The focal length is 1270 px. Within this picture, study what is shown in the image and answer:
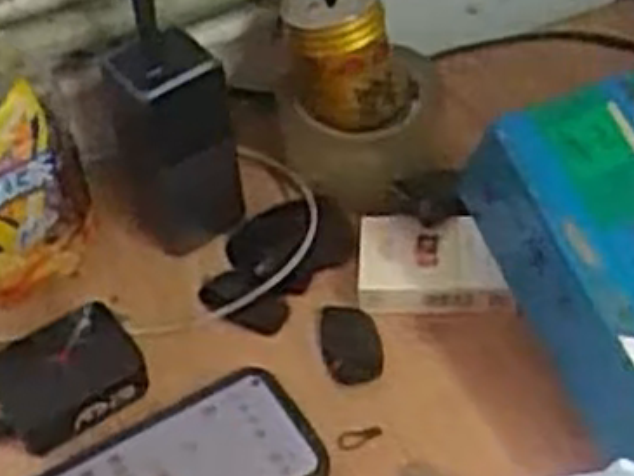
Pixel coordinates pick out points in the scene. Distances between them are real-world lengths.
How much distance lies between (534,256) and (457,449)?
0.11 metres

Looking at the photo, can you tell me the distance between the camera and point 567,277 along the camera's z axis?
59.7cm

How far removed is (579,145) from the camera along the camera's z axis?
2.008 ft

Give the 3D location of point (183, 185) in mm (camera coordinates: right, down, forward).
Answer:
(-77, -31, 732)

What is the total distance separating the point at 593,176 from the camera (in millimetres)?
610

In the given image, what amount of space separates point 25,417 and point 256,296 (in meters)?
0.14

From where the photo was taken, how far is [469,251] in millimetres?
733

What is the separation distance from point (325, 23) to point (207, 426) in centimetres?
23.4

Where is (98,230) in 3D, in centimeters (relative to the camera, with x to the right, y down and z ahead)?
(-13.0, -0.5, 75.5)

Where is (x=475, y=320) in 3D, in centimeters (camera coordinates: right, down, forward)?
(8.8, 4.6, 71.2)

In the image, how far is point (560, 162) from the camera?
1.998 feet

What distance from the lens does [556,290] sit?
61.4cm

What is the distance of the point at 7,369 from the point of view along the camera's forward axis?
694 mm

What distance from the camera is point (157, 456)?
65.0 cm

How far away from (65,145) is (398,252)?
7.87 inches

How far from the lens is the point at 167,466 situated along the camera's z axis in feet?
2.12

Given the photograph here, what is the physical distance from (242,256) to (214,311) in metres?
0.04
